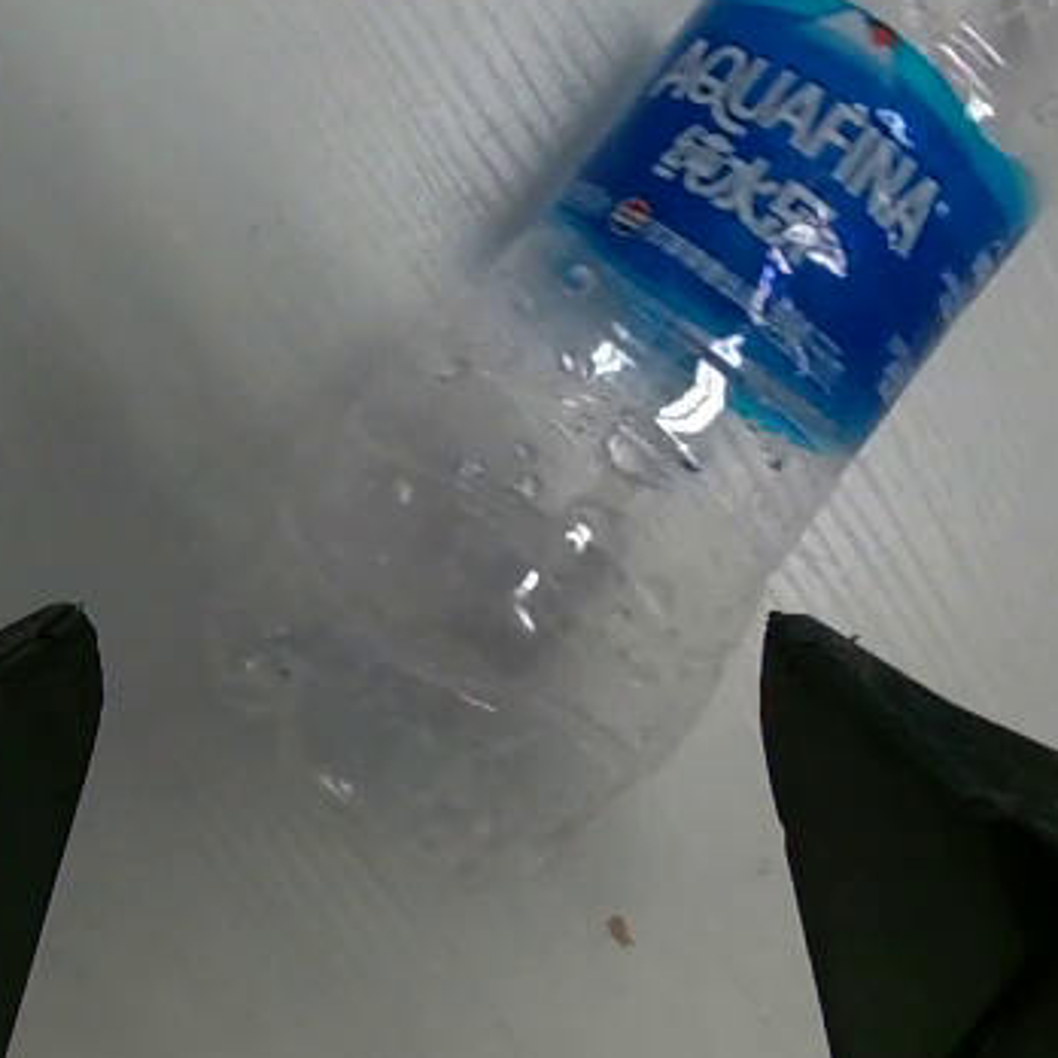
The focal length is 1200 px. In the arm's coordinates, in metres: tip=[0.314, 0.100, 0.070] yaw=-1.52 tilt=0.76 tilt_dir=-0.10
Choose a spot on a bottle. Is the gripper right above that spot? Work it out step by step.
Bottle: at (494, 612)
Going straight down, the gripper lands at: (390, 552)
Offset right in the picture ≈ 0.018 m
Offset up in the picture ≈ -0.012 m
Picture right, in the arm's axes = (cos(yaw), sin(yaw)) = (cos(-1.52), sin(-1.52)) = (0.051, -0.999)
Picture up, in the arm's axes = (-sin(yaw), cos(yaw)) = (0.999, 0.051)
Move = offset right · picture right + offset up · picture up = 0.018 · (0.051, -0.999) + (-0.012) · (0.999, 0.051) = (-0.011, -0.019) m
New position = tip + move = (0.314, 0.100) + (-0.011, -0.019) = (0.303, 0.081) m
Distance to move = √((-0.011)² + (-0.019)²) = 0.022 m
Lined up (within 0.02 m)? 0.022 ≥ 0.02, so no
